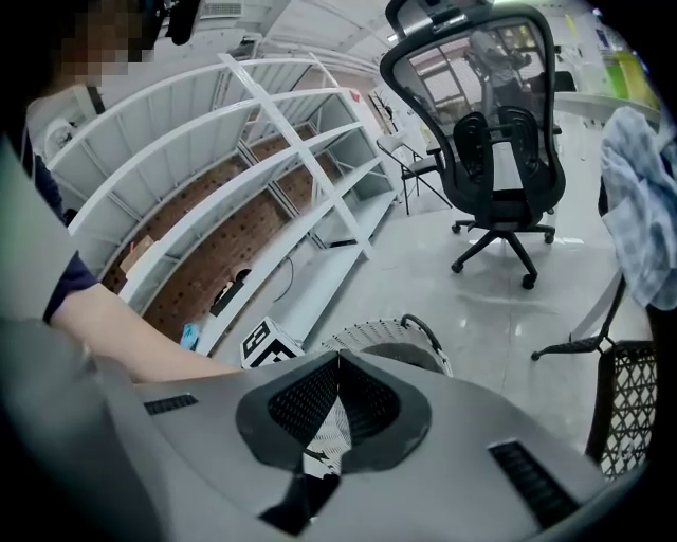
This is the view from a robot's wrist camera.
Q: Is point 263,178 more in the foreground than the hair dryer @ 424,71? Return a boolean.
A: Not found.
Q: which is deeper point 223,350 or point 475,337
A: Point 223,350.
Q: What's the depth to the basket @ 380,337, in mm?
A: Approximately 464 mm.
